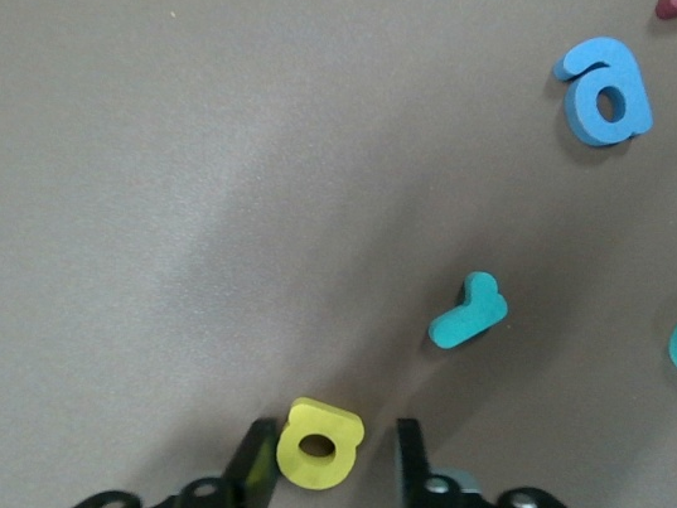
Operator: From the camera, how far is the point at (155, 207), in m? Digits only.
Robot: 0.153
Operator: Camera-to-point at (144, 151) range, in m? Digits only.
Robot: 0.152
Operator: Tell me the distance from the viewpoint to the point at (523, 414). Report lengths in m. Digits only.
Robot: 0.157
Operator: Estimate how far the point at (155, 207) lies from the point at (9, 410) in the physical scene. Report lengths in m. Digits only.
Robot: 0.076
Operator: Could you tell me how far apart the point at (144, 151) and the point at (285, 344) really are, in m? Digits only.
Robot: 0.073
